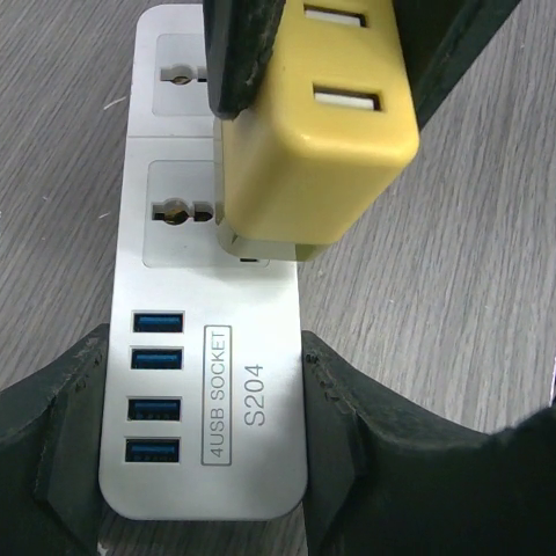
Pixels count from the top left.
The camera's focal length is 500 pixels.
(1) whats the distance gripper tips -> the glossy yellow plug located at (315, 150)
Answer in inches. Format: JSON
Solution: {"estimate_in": 3.3}
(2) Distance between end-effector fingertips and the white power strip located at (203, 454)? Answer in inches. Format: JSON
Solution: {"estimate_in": 1.6}
